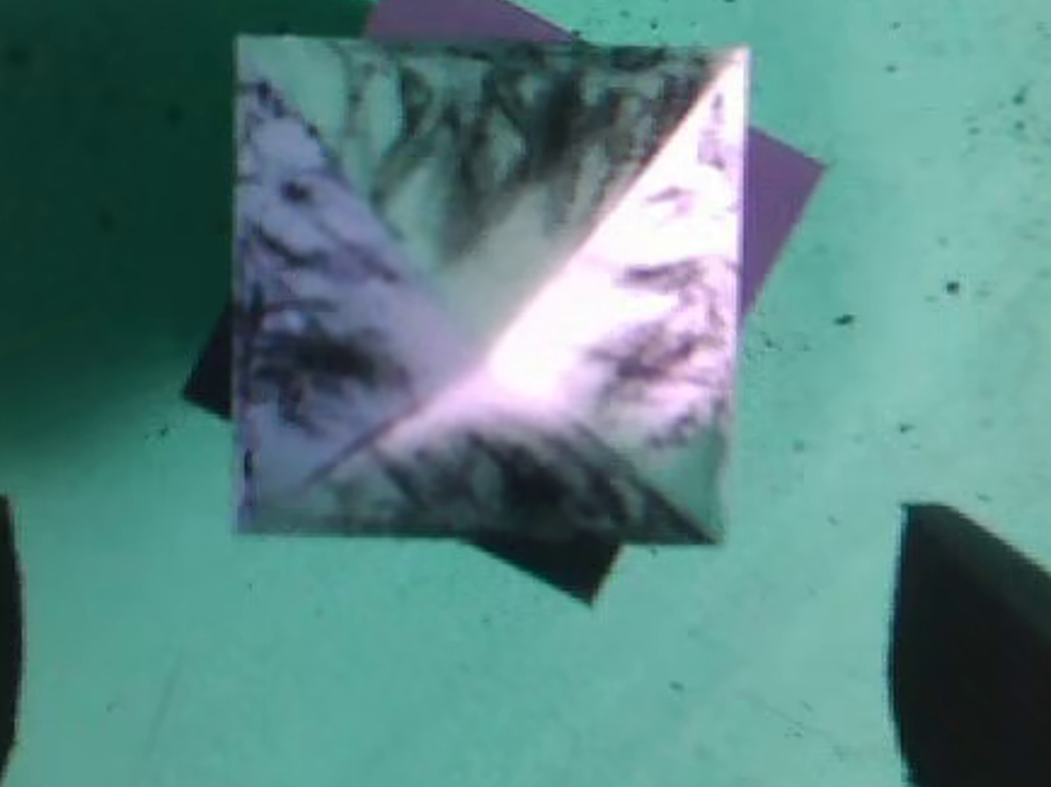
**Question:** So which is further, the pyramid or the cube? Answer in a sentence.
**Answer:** The cube is the farther one.

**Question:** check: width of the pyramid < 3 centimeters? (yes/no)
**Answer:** no

